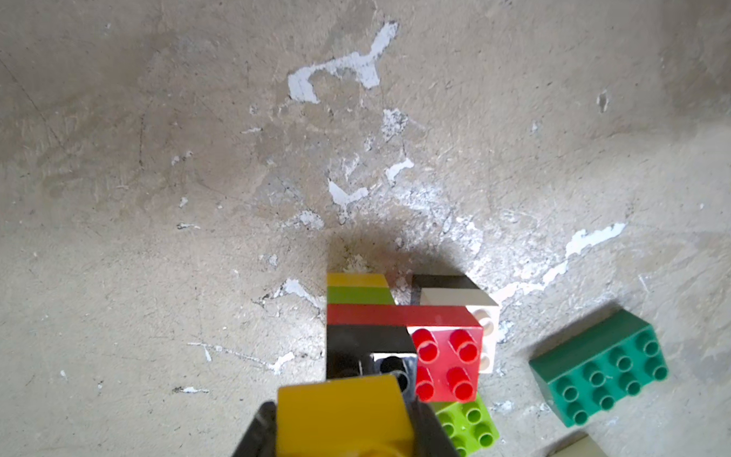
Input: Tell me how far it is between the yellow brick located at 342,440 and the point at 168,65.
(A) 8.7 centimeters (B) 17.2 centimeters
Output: B
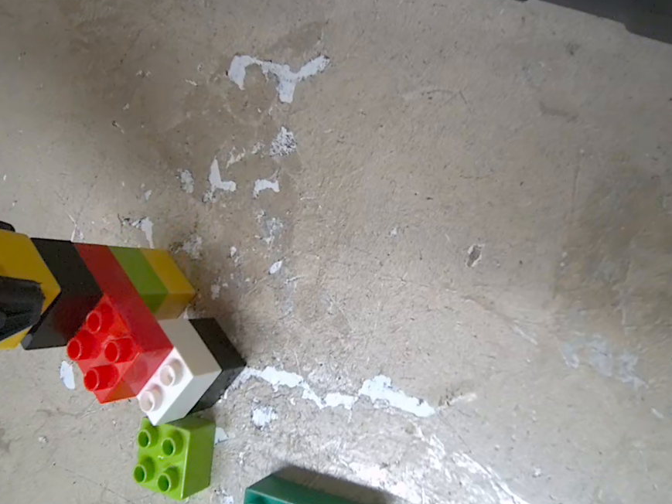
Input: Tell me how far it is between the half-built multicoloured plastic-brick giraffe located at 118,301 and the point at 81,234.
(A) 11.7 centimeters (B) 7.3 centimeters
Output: A
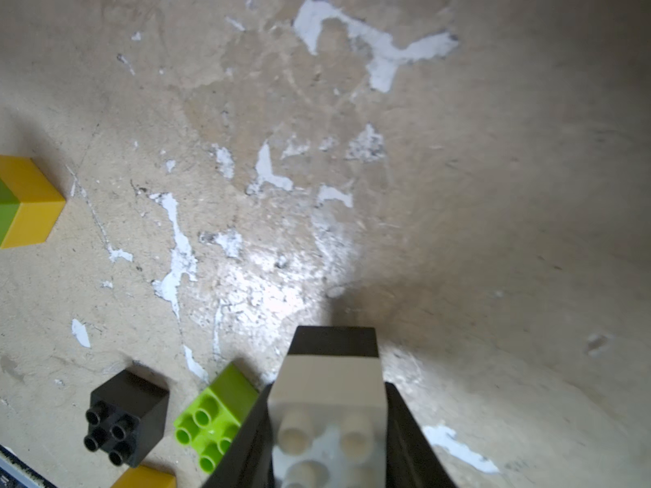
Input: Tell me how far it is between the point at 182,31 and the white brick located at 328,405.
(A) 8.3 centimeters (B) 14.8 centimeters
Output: B
